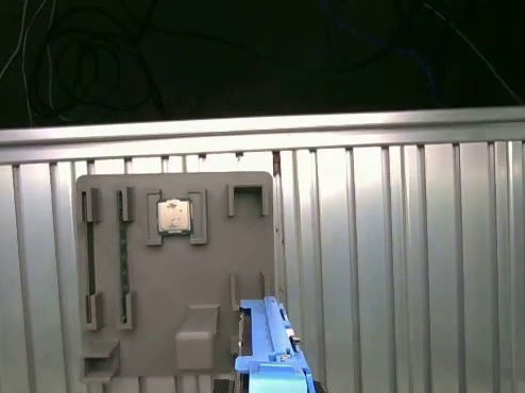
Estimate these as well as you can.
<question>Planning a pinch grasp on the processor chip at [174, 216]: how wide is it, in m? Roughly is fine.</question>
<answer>0.03 metres</answer>
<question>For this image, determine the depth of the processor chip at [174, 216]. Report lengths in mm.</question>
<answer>433 millimetres</answer>
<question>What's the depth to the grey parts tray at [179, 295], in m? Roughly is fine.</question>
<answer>0.45 metres</answer>
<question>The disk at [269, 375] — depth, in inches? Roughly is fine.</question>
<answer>5 inches</answer>
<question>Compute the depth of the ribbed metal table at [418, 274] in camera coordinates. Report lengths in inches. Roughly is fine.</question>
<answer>18 inches</answer>
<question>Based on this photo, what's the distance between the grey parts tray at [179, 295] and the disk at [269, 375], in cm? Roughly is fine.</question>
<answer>32 centimetres</answer>
